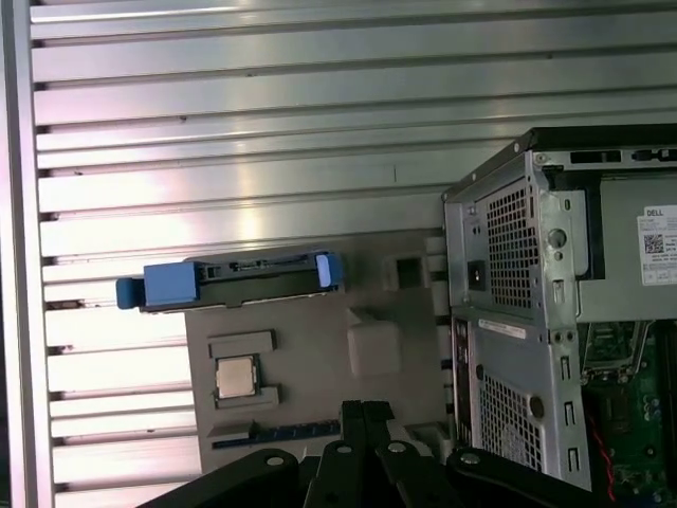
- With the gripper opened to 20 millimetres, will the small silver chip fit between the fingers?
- No
